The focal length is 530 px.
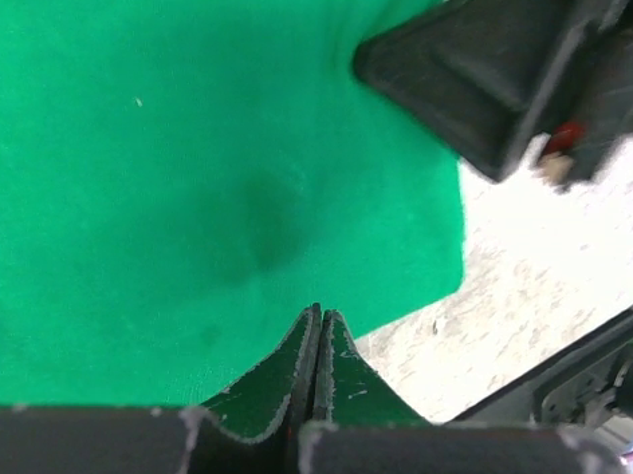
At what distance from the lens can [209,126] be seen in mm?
198

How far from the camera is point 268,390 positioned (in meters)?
0.088

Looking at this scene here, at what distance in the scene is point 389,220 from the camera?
0.252m

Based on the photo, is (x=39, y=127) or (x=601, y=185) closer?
(x=39, y=127)

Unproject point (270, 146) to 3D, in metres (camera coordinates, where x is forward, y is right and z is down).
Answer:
(0.209, -0.018, -0.035)

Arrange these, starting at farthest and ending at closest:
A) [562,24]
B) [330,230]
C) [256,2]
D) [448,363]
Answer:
[448,363]
[330,230]
[256,2]
[562,24]

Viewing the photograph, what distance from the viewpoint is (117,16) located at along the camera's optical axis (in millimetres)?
179

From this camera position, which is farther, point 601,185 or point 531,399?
point 531,399

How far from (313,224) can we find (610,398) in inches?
12.19

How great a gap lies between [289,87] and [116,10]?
0.066 m

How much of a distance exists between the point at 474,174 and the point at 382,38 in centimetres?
10.9

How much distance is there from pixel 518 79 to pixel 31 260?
0.173 meters

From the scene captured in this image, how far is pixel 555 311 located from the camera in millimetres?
346

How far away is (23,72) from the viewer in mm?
172

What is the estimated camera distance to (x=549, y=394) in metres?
0.355

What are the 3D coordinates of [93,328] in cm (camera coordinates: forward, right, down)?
(19.8, -8.3, 3.4)

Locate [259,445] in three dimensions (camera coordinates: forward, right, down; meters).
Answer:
(0.045, -0.005, 0.018)

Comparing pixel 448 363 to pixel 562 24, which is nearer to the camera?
pixel 562 24

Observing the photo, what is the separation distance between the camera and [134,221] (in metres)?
0.195

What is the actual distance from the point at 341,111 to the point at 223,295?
0.297 feet

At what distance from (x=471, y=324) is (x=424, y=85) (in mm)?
169

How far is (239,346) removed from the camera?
226 mm

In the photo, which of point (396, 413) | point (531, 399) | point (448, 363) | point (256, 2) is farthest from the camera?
point (531, 399)
